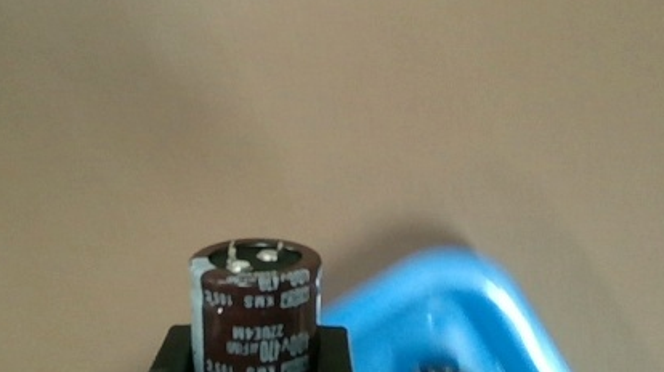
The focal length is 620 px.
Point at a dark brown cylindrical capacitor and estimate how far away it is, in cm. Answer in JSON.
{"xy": [255, 359], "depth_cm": 13.4}
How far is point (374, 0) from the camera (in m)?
0.308
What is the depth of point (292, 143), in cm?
30.9
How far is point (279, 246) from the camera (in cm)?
15.3
